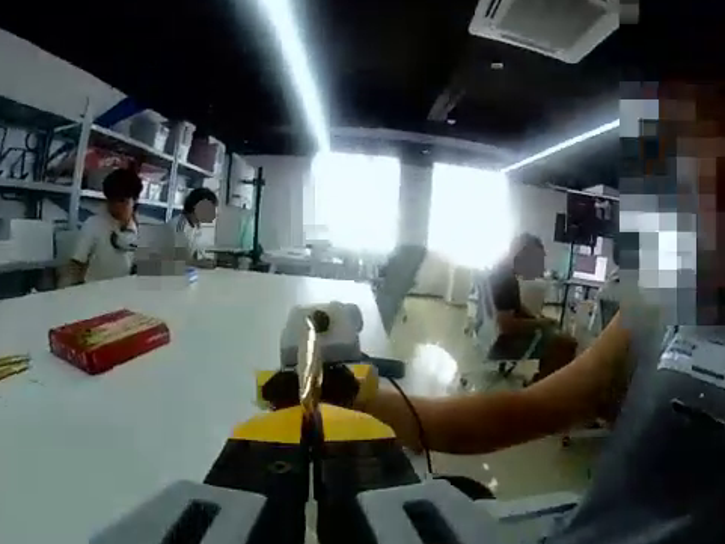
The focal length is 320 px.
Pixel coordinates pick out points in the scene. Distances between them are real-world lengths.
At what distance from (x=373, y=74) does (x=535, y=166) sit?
352.5cm

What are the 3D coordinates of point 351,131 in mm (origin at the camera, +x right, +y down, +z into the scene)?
(-125, -2171, 4620)

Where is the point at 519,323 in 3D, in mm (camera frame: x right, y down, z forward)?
(984, 321, 1800)

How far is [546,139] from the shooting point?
156.10 inches

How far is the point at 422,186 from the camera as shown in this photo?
203.05 inches

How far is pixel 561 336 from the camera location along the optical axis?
176.5 centimetres

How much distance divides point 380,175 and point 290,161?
153.9 centimetres

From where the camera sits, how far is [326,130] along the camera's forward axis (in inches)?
178.54

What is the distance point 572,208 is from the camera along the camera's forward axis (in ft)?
7.454

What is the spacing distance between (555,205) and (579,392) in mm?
6191

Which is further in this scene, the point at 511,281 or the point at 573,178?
the point at 573,178

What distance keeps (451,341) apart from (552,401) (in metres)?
3.219

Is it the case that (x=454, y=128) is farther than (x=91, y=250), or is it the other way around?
(x=454, y=128)

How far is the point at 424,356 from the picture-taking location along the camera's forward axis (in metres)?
2.911

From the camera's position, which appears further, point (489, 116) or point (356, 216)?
point (356, 216)

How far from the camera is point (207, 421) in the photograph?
368 millimetres

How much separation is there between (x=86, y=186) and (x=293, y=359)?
10.007 ft

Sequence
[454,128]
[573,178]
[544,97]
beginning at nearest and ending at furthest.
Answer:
[544,97] < [454,128] < [573,178]

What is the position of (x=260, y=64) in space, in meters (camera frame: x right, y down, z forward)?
(-1.041, -2.244, 2.766)

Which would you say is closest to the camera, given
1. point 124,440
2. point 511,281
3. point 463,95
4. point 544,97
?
point 124,440

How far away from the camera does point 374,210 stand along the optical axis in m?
5.111

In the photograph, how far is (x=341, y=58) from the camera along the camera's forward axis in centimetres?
281.0

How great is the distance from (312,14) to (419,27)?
93.7 centimetres
